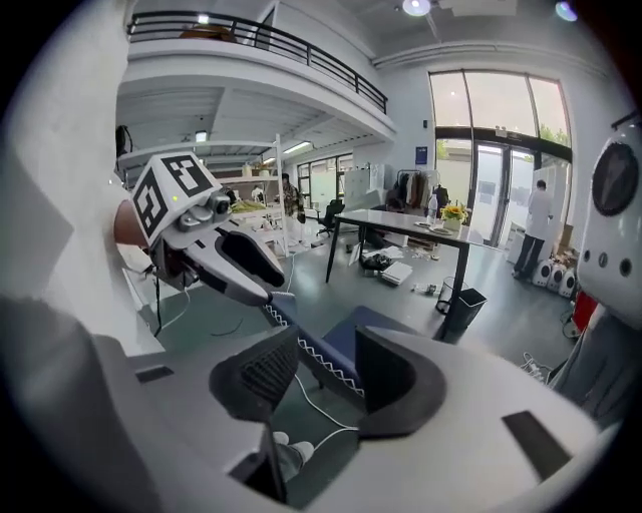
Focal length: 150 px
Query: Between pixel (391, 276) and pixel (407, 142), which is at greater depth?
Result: pixel (407, 142)
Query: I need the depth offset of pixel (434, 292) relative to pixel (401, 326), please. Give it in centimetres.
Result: 80
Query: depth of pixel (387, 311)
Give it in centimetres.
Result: 123
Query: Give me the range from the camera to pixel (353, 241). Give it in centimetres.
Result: 297
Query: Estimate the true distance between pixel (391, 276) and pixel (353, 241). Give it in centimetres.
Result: 147
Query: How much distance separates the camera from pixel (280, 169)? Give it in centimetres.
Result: 177
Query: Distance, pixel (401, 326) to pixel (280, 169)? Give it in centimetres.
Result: 204
